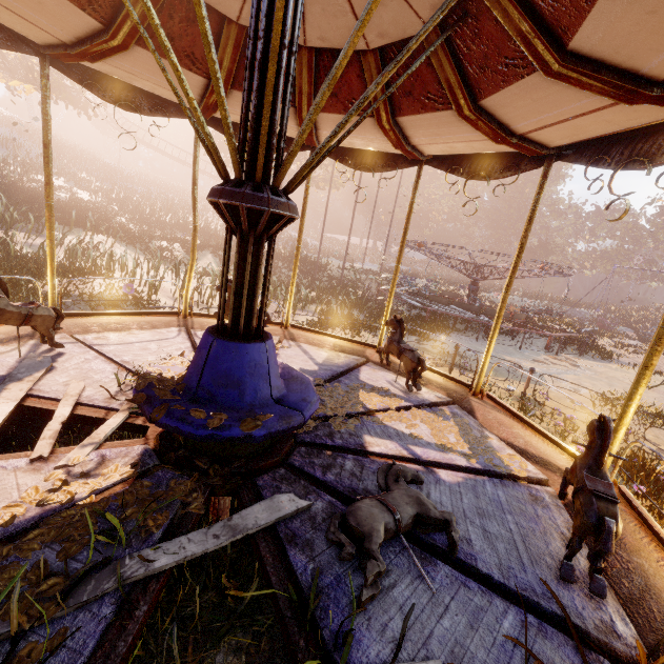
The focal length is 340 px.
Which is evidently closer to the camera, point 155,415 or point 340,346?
point 155,415

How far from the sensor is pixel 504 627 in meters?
1.95

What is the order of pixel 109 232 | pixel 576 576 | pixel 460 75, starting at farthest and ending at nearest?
1. pixel 109 232
2. pixel 460 75
3. pixel 576 576

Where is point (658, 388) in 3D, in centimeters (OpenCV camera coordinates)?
(1263, 221, 1305)

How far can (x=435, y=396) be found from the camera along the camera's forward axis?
5032 mm

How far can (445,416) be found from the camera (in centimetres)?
448

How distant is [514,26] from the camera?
97.9 inches

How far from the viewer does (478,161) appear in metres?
5.14

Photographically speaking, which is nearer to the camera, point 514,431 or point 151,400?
point 151,400

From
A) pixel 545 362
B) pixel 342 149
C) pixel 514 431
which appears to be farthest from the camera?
pixel 545 362

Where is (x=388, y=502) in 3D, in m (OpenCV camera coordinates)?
(0.39, 1.17, 2.30)

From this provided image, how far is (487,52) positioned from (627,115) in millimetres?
1379

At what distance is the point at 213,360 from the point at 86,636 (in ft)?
5.59

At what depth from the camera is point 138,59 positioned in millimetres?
3754

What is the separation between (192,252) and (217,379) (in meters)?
4.01

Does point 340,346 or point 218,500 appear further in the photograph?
point 340,346

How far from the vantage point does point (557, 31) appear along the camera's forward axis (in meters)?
2.31

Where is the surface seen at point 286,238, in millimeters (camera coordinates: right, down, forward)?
(-6359, -13117, 47410)

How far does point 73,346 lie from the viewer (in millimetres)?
4427

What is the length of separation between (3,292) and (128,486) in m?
2.84

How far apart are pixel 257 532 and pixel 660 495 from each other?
684 centimetres

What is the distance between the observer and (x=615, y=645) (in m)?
1.93

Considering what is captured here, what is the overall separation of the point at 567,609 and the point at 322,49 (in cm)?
531
